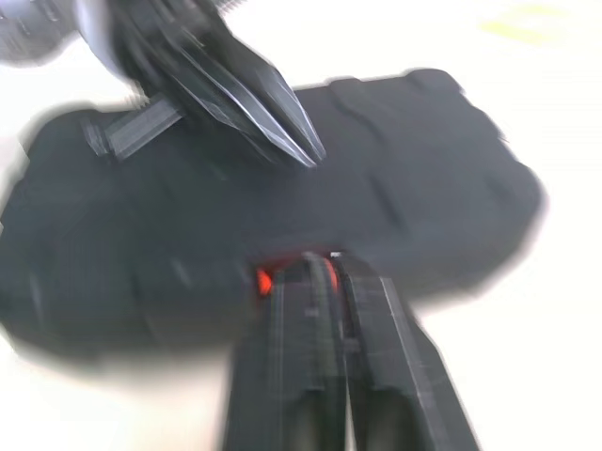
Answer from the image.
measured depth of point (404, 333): 6.3 cm
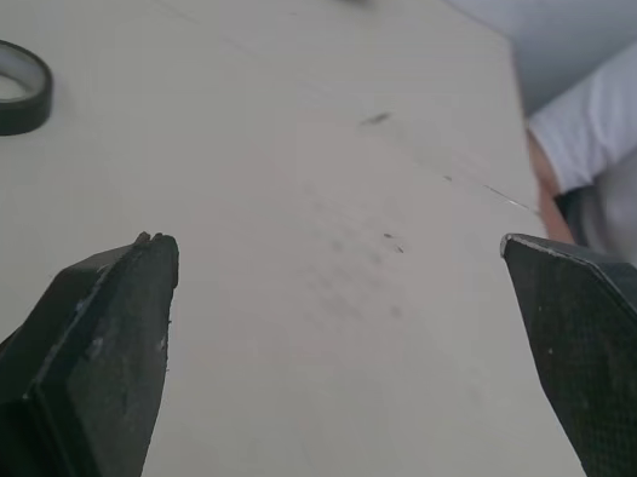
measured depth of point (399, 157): 33.3 cm
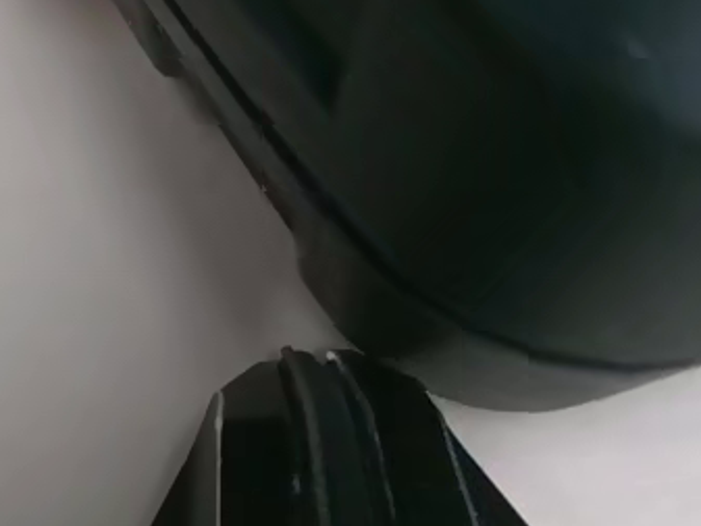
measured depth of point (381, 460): 6.7 cm
